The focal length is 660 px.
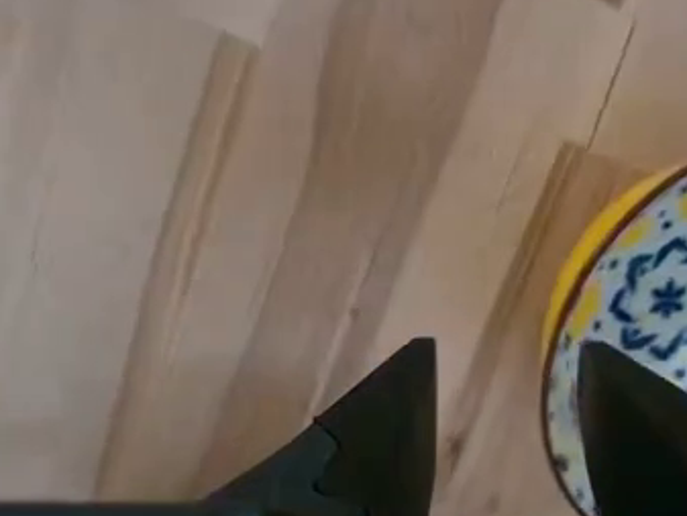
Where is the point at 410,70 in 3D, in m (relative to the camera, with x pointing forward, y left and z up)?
(0.185, -0.019, 0.053)

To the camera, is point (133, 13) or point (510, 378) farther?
point (510, 378)

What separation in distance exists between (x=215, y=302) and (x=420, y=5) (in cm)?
10.3

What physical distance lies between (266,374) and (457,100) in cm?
10.1

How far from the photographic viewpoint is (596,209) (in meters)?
0.20

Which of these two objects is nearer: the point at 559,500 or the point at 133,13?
the point at 133,13

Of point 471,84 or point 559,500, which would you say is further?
point 559,500

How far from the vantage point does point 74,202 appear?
190 mm

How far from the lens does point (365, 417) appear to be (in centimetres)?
7.6

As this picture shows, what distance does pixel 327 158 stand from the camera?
0.624ft

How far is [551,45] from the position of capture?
0.607ft

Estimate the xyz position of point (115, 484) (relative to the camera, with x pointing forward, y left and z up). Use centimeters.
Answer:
(21.6, 6.8, -6.9)

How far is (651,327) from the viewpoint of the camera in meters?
0.20

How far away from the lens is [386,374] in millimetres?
90

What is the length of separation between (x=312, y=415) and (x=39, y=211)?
0.10m

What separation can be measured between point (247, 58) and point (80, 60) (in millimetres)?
40

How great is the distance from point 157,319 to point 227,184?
0.147 ft

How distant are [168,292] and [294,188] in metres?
0.05

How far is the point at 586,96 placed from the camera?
0.19 meters

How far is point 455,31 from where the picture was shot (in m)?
0.18

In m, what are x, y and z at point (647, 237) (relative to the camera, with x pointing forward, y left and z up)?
(0.190, -0.093, 0.006)
